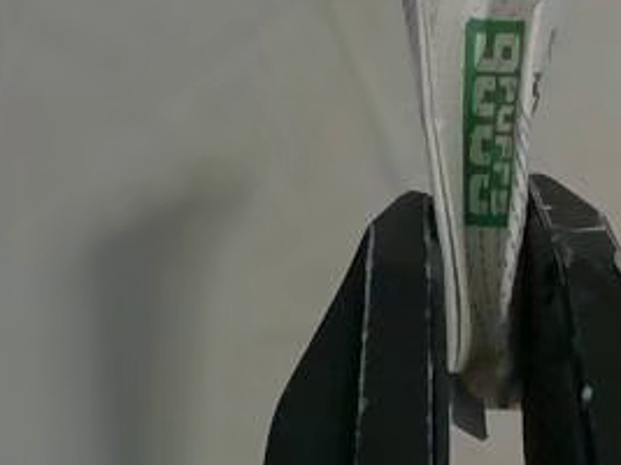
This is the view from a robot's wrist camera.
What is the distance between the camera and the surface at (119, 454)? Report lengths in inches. About 14.3 inches
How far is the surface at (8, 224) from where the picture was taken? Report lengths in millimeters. About 431 millimeters
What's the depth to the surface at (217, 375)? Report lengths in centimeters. About 36.6 centimeters
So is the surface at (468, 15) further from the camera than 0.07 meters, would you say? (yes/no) Yes
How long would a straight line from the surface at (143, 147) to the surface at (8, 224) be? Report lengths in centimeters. About 6.6 centimeters
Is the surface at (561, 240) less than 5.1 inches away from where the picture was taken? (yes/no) Yes
